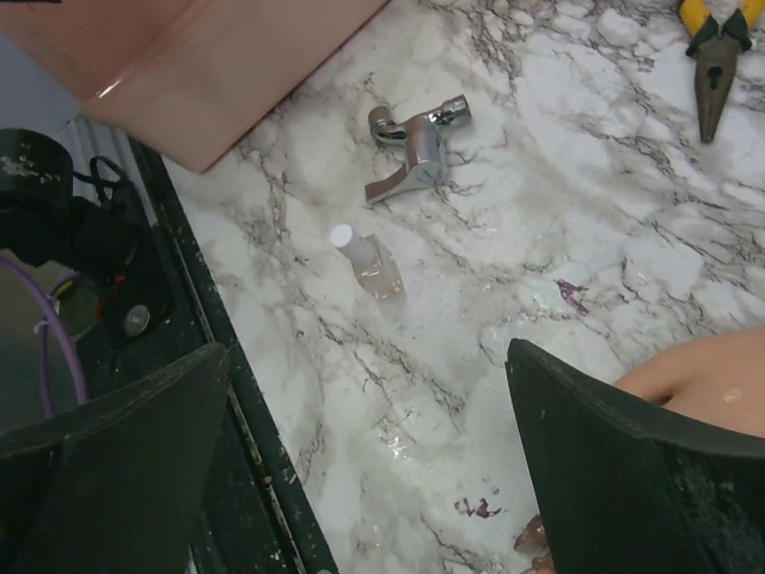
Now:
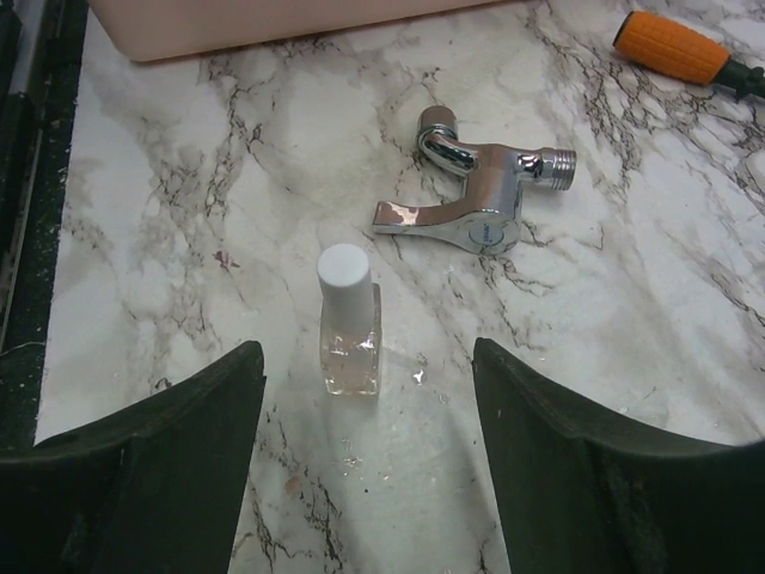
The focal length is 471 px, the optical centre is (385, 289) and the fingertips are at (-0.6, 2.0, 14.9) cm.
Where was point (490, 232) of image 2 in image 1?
[429, 172]
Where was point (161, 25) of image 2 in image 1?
[205, 145]
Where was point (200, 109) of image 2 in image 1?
[248, 181]
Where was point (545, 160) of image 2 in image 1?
[447, 110]
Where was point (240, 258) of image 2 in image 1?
[308, 255]
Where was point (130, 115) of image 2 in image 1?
[215, 205]
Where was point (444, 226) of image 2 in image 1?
[404, 181]
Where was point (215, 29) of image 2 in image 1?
[233, 128]
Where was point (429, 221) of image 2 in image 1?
[395, 183]
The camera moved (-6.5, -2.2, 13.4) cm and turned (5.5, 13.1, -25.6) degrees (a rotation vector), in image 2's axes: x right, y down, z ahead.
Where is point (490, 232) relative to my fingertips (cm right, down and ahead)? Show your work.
Match in image 1: (429, 172)
Lens distortion: small
With the camera's turn undone = (429, 172) rotated by (-5.5, -13.1, 25.6) degrees = (360, 224)
Parallax in x = 360 − 490 = -130 px
Pixels from centre = 360 − 385 = -25 px
Depth = (focal length × move right − pixels from centre × move ahead) ÷ parallax = (471 × (-6.5) − (-25) × 13.4) ÷ (-130) = (-3061.5 − (-335)) ÷ (-130) = -2726.5 ÷ (-130) = 21.0 cm
Right of the camera = (x − centre x) × depth ÷ focal length = (490 − 385) × 21.0 ÷ 471 = 4.7 cm
Down from the camera = (y − centre y) × depth ÷ focal length = (232 − 289) × 21.0 ÷ 471 = -2.5 cm
Offset = (right, down, depth) − fingertips = (4.7, -2.5, 21.0) − (-0.6, 2.0, 14.9) = (5.3, -4.5, 6.1) cm
Would the fingertips close on that exact spot? no
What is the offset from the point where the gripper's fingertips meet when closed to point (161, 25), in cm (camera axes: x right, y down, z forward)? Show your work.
Match in image 1: (205, 145)
Lens distortion: small
With the camera's turn undone = (205, 145) rotated by (-5.5, -13.1, 25.6) degrees = (160, 88)
Parallax in y = 88 − 25 = 63 px
Pixels from centre = 88 − 289 = -201 px
Depth = (focal length × move down − pixels from centre × move ahead) ÷ parallax = (471 × (-2.2) − (-201) × 13.4) ÷ 63 = (-1036.2 − (-2693.4)) ÷ 63 = 1657.2 ÷ 63 = 26.3 cm
Right of the camera ≈ -12.6 cm
Down from the camera ≈ -15.0 cm
Offset = (right, down, depth) − fingertips = (-12.6, -15.0, 26.3) − (-0.6, 2.0, 14.9) = (-12.0, -17.0, 11.4) cm
Would the fingertips close on that exact spot? no
